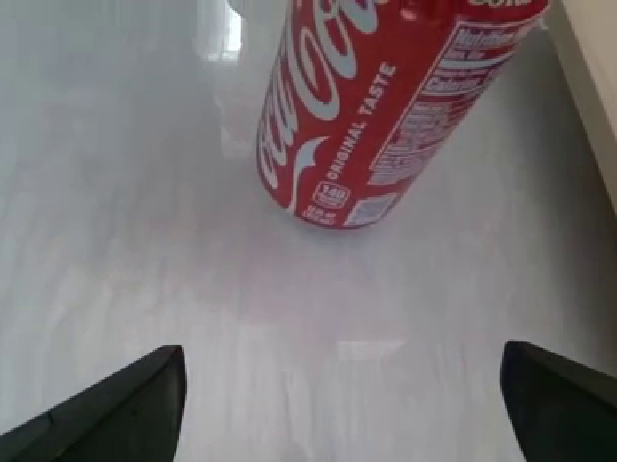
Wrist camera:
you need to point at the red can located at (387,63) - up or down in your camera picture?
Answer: up
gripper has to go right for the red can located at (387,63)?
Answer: yes
